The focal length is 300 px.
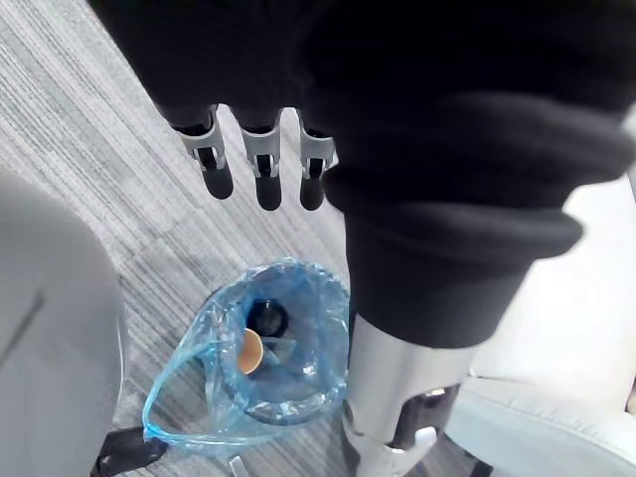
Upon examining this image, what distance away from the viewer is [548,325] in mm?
462

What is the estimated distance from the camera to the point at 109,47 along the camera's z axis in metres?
0.530

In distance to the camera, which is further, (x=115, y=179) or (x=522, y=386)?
(x=115, y=179)

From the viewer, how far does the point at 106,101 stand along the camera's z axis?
1.718 ft

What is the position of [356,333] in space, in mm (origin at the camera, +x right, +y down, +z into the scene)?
(8, 24, 84)

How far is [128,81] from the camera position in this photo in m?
0.542

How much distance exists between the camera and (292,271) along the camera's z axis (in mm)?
443

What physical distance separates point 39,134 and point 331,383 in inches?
23.77

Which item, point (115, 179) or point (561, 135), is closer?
point (561, 135)

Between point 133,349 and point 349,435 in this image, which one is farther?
point 133,349

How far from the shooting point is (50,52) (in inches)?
19.21

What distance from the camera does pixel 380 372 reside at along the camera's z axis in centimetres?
8.2

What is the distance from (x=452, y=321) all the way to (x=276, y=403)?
1.232ft

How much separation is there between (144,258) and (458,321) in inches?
23.04

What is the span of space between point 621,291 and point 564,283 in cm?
22.4

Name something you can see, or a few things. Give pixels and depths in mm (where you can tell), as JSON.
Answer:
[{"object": "translucent blue bag", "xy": [198, 387], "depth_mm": 567}, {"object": "brown paper cup", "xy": [248, 350]}]

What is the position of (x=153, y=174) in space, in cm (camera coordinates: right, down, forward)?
(-31.8, -13.5, 55.2)

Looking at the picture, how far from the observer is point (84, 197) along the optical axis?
49.9 centimetres
